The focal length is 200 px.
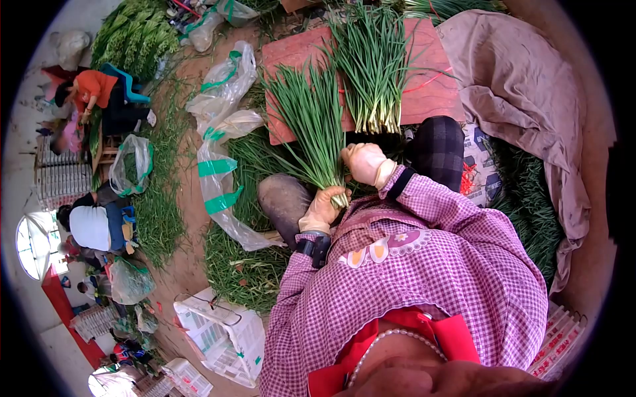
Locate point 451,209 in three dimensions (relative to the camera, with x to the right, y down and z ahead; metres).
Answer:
(0.252, 0.028, 0.304)

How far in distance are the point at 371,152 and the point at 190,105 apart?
1.120 meters

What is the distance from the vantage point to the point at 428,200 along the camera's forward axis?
1.099ft

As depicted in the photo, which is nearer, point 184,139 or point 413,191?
point 413,191

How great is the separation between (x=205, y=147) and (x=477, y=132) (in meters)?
1.172

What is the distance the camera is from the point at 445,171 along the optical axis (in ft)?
1.192

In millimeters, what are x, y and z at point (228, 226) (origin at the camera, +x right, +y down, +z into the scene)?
(-294, 117, 681)

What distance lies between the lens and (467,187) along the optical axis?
0.720 meters

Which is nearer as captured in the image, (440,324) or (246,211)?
(440,324)

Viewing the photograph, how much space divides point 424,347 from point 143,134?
2.052 m

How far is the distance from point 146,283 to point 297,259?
7.116 feet

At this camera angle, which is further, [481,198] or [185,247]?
[185,247]

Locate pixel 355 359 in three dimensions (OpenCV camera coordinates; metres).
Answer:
(0.044, 0.167, 0.151)

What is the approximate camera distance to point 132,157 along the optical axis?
4.142ft

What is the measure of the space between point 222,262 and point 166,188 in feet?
2.934

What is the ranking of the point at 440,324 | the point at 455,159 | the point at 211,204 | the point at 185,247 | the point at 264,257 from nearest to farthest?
the point at 440,324 → the point at 455,159 → the point at 211,204 → the point at 264,257 → the point at 185,247

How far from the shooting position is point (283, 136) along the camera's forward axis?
575 millimetres

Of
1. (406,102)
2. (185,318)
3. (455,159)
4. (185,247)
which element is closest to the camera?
(455,159)

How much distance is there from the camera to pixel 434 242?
0.230 m

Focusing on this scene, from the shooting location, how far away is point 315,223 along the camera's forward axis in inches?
18.91

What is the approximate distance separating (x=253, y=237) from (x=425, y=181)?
0.586 metres

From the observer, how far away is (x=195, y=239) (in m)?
1.226

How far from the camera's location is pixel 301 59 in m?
0.540
